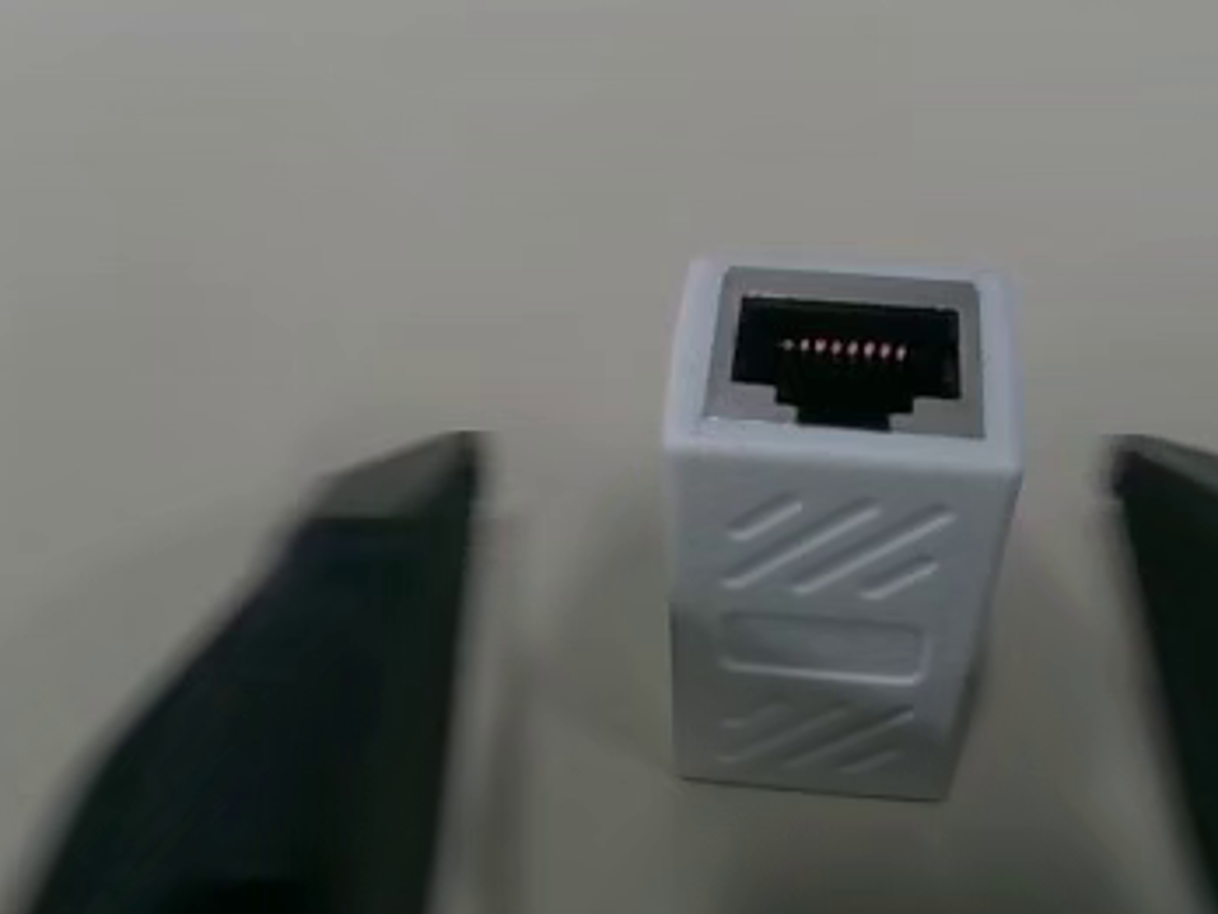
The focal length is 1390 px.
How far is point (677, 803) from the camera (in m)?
0.107
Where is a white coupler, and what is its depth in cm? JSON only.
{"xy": [838, 523], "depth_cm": 8.9}
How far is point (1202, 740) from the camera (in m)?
0.091
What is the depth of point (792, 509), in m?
0.089
